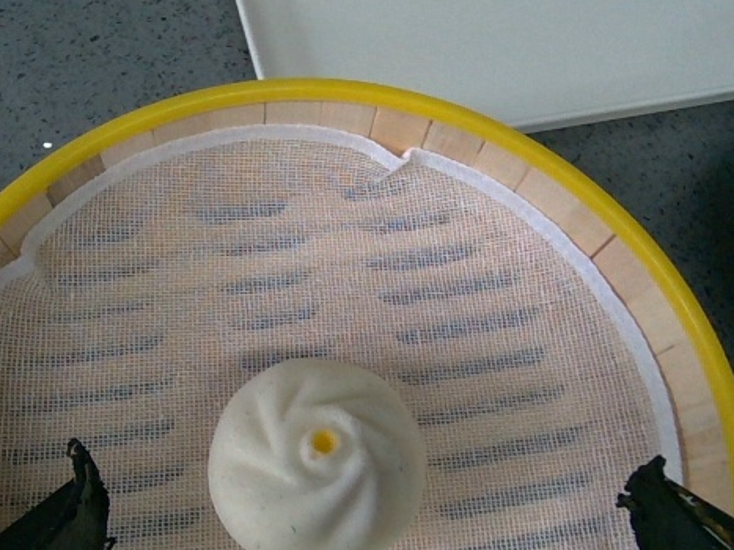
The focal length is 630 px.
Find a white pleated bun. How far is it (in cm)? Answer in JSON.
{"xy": [316, 465], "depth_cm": 14.4}
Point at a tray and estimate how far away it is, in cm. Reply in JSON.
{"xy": [513, 38], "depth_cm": 28.4}
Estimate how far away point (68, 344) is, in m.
0.184
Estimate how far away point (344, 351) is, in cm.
19.3
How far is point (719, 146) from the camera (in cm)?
27.0
